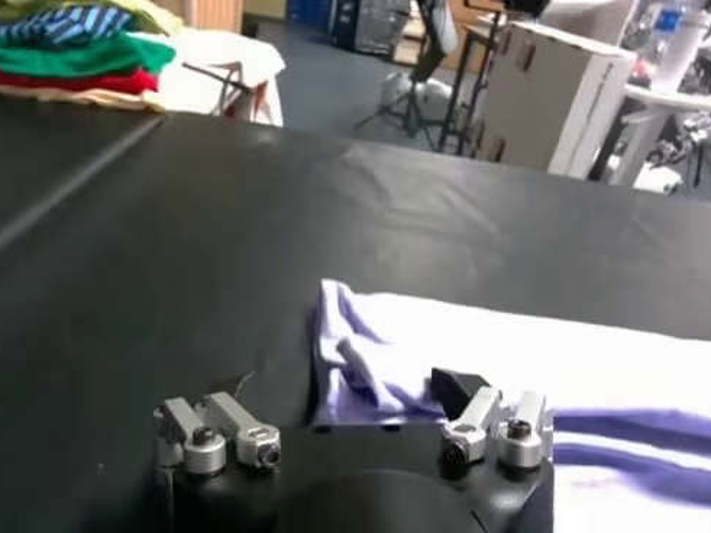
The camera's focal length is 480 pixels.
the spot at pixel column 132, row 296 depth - 0.282 m
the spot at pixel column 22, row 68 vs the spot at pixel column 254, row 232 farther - the spot at pixel column 22, row 68
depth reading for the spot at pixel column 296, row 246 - 0.356 m
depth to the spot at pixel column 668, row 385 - 0.258 m
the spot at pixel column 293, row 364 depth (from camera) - 0.258 m
